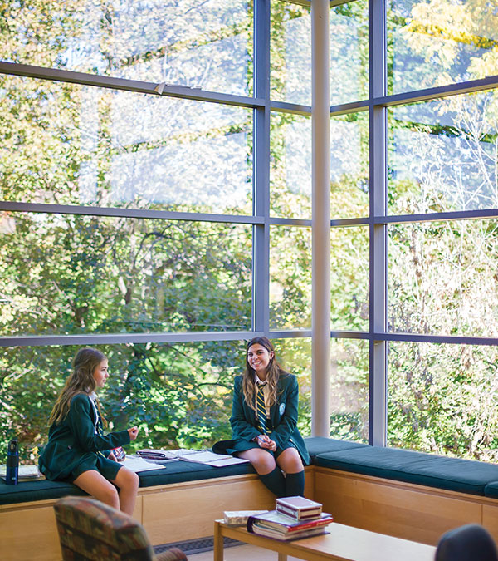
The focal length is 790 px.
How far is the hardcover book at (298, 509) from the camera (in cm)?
383.4
